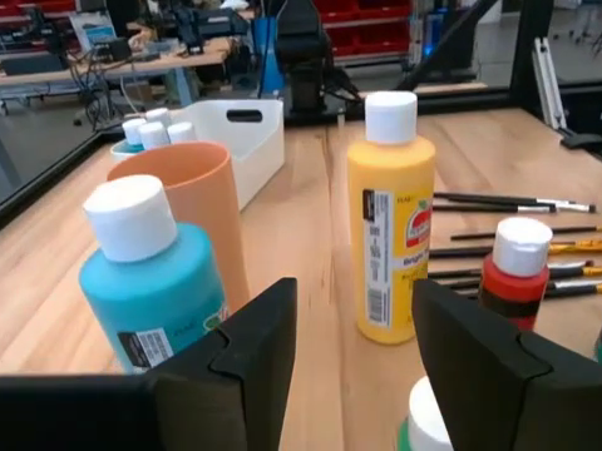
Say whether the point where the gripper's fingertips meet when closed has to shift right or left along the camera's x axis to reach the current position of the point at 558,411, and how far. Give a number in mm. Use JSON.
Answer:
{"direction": "right", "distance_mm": 17}

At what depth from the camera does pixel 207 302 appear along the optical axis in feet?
0.52

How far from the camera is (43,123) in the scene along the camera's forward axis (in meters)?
3.86

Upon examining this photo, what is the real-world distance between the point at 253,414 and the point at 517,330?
4.9 centimetres

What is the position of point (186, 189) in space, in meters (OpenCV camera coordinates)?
(-0.064, -0.020, 0.229)

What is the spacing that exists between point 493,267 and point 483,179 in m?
0.28

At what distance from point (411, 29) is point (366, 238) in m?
4.11

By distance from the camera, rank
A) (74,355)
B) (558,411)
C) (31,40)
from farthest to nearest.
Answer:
(31,40) → (74,355) → (558,411)

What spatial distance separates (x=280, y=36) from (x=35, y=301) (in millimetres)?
489

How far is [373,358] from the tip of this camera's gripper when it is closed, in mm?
177

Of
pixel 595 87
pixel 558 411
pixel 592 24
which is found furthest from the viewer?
pixel 592 24

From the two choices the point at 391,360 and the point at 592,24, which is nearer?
the point at 391,360

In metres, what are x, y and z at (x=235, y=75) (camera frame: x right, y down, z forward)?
(-0.324, -0.743, 2.032)

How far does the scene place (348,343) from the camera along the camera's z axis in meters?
0.28

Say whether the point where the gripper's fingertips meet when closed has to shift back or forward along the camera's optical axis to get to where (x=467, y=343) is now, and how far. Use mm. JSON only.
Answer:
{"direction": "back", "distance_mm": 35}

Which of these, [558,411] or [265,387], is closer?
[558,411]

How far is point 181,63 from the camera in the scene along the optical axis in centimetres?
187.2

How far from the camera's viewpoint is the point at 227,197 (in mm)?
257

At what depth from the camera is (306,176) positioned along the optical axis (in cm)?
52.8

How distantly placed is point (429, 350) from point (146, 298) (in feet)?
0.32

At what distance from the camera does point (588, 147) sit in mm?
505

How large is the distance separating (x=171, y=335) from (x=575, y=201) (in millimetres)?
426

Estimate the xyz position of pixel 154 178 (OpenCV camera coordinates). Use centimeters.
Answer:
(-5.4, -1.7, 15.2)

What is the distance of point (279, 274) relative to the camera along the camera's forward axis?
358mm

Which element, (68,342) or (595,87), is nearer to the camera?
(68,342)

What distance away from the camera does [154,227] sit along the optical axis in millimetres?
144

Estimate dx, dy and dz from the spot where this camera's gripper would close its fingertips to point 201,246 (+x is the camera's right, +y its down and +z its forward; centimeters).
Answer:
(-5.4, -1.2, 5.1)
